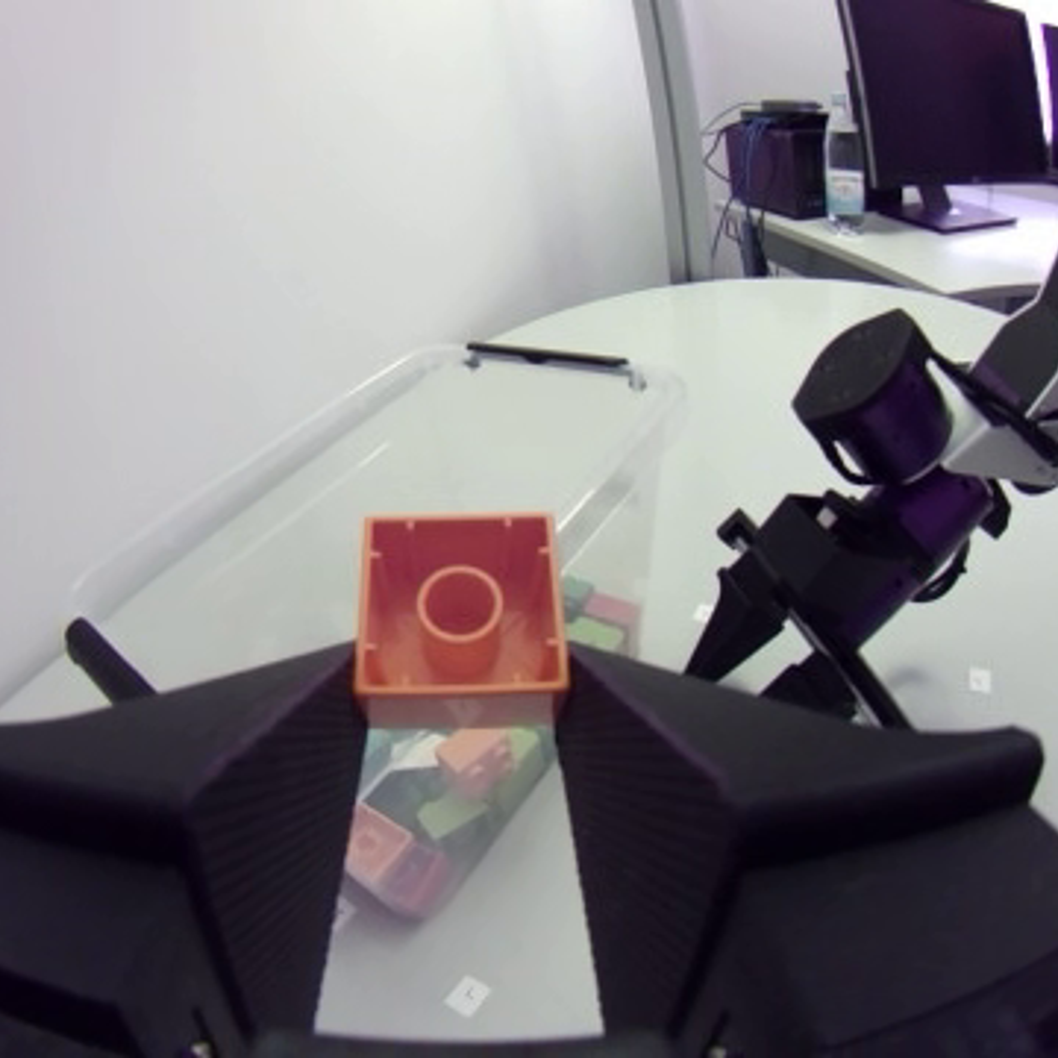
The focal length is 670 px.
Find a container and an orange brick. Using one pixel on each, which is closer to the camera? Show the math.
Container: at (286, 486), depth: about 35.8 cm
Orange brick: at (462, 615), depth: about 10.3 cm
Compare the depths: 10.3 < 35.8
Answer: orange brick
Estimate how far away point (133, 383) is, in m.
0.553
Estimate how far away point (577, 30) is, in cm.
100.7
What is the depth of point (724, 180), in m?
1.401
